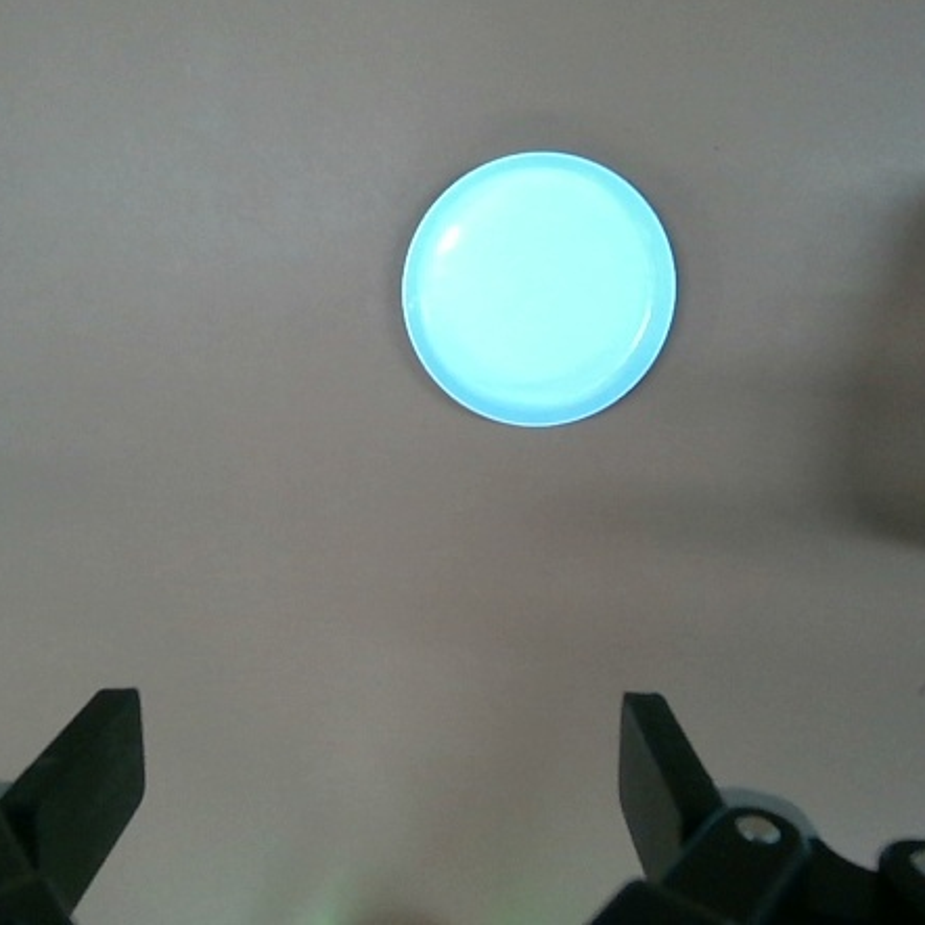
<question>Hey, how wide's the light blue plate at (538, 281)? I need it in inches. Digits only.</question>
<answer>7.3</answer>
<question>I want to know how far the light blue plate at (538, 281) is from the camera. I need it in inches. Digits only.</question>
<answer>22.3</answer>
